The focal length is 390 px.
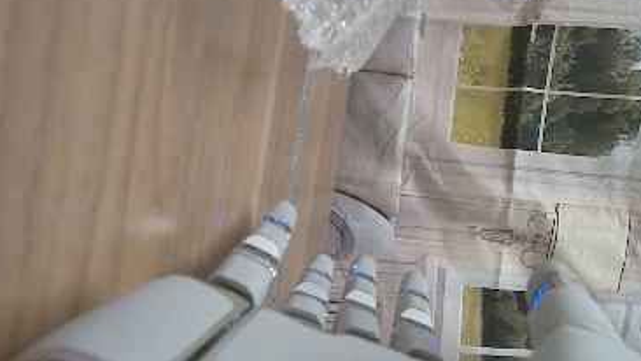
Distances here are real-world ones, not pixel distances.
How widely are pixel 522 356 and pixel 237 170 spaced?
1.768ft

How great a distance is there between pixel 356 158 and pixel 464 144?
16.0cm

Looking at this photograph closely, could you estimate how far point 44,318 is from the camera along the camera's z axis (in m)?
0.090

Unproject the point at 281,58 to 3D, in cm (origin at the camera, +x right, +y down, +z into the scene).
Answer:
(-2.0, -6.1, 23.8)

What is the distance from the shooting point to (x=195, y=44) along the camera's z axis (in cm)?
14.1

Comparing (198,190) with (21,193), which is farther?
(198,190)

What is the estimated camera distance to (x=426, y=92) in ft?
1.894

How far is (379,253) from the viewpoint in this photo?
566 millimetres

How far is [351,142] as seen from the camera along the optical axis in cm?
59.2

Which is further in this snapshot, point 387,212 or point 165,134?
point 387,212

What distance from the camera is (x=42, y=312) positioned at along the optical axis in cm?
9.0

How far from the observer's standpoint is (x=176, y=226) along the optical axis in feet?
0.458

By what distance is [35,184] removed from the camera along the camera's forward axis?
0.086m

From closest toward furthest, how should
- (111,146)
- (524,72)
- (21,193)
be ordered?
(21,193) → (111,146) → (524,72)

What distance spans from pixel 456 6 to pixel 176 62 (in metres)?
0.545

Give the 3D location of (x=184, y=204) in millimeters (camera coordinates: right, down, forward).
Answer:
(-46, 9, 145)

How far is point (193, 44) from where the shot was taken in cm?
14.0

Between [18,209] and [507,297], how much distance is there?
23.24 inches

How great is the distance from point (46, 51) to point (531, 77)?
1.903ft

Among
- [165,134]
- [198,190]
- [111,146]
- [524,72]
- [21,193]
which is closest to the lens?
[21,193]

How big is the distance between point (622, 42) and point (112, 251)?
0.634 metres

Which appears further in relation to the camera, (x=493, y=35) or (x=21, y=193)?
(x=493, y=35)

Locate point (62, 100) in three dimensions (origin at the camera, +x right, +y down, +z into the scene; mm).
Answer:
(-51, -14, 91)
